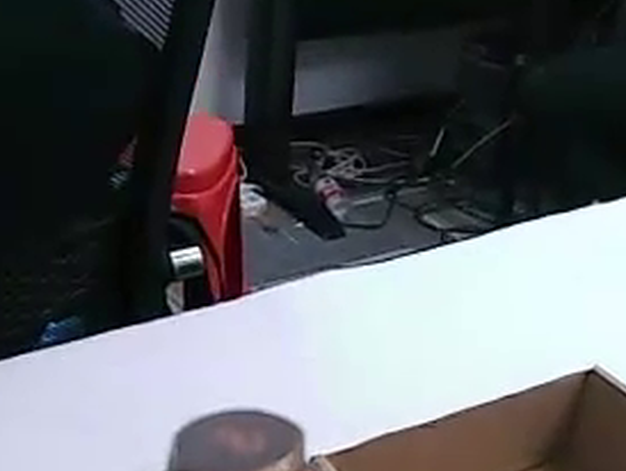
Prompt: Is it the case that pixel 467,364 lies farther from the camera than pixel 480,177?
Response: no

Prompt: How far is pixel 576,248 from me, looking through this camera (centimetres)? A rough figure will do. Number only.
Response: 82

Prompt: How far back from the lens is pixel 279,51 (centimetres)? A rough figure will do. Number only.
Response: 250

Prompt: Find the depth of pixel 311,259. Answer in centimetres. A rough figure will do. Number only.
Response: 224

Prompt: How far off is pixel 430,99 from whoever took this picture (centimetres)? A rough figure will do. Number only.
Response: 301

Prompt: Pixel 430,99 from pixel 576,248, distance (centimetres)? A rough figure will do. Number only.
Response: 222

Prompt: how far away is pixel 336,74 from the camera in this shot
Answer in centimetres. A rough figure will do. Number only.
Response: 281

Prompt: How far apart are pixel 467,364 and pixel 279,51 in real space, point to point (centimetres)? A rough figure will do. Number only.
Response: 192

